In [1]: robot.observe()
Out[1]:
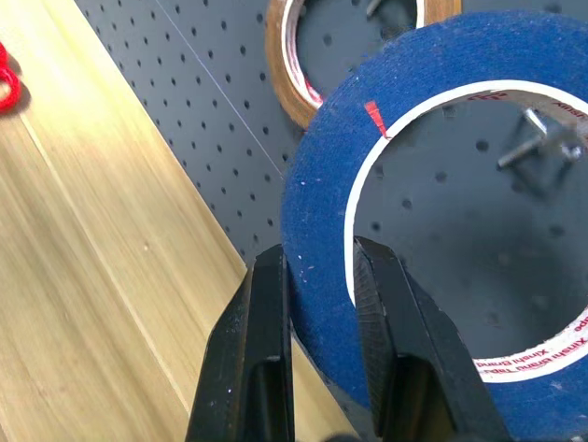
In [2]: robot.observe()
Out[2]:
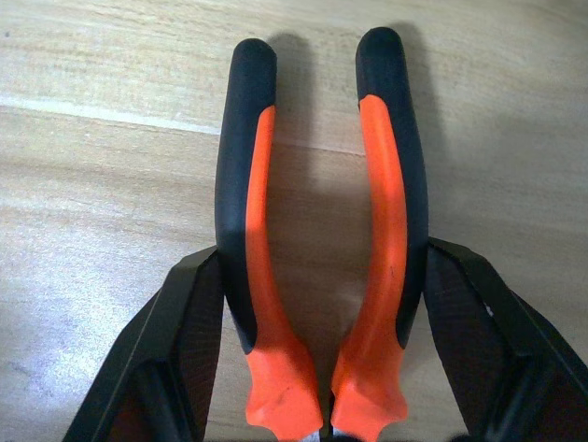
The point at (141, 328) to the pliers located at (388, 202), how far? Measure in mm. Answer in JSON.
{"result_mm": 63}
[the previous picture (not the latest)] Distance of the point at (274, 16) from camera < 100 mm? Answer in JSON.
{"result": false}
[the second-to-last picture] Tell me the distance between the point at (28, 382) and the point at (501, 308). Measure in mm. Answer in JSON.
{"result_mm": 254}
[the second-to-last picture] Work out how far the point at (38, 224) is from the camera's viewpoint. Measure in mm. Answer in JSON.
{"result_mm": 249}
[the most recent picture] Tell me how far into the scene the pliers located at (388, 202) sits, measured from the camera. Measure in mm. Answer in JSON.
{"result_mm": 94}
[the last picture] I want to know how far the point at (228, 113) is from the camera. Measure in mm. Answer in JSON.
{"result_mm": 97}
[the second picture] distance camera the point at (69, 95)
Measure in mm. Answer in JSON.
{"result_mm": 109}
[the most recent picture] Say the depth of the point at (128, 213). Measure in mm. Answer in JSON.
{"result_mm": 109}
